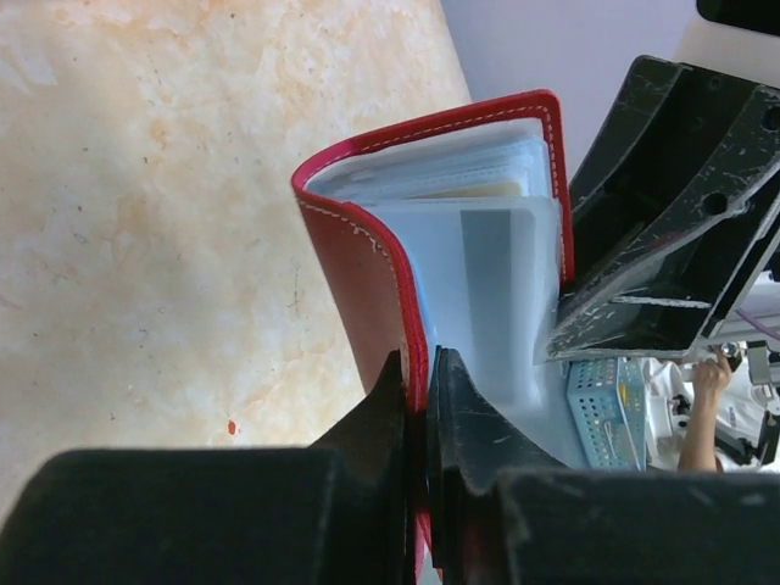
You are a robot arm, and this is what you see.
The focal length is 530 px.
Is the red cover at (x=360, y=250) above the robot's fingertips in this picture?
Yes.
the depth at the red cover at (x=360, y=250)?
13cm.
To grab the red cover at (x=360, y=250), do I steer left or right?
Left.
